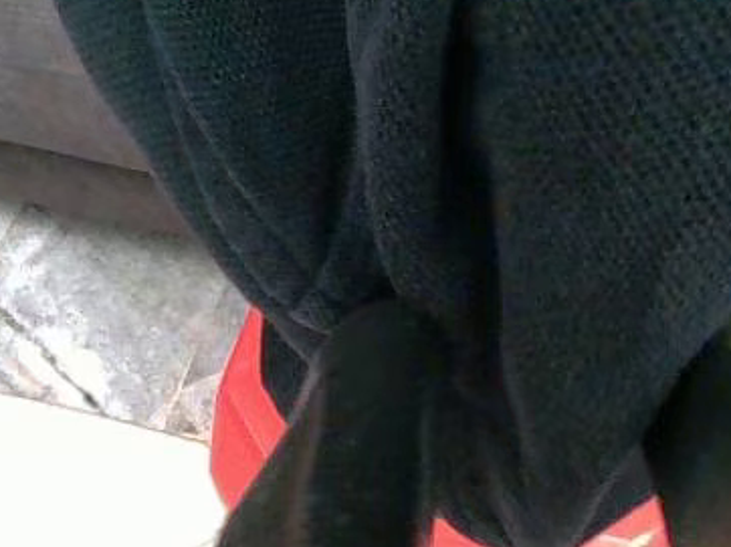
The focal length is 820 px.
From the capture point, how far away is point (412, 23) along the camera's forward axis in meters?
0.066

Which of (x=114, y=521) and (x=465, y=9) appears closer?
(x=465, y=9)

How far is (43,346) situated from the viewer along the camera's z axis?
0.884m

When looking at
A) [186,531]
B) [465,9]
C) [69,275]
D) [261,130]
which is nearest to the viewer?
[465,9]

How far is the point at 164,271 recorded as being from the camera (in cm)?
92.8

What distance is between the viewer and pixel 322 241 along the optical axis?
0.098 meters

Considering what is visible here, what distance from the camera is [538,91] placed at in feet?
0.208

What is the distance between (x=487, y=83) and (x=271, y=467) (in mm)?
36

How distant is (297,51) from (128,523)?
0.752m

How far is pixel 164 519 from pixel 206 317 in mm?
222

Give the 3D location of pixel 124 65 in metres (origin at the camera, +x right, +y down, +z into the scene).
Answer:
(-0.028, -0.024, 0.099)

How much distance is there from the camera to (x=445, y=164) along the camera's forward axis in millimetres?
75

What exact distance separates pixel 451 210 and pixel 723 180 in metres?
0.026

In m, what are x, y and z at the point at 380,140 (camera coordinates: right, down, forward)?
(0.001, -0.012, 0.076)

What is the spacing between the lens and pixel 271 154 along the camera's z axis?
0.091m

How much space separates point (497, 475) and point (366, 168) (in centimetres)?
4.4

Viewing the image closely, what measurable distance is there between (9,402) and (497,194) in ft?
2.863

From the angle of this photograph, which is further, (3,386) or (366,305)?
(3,386)

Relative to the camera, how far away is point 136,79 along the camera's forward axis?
99mm

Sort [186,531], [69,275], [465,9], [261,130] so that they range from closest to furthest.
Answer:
1. [465,9]
2. [261,130]
3. [186,531]
4. [69,275]

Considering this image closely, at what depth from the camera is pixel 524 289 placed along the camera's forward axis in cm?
7.3

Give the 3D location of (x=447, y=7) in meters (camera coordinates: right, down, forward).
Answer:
(0.006, -0.020, 0.065)
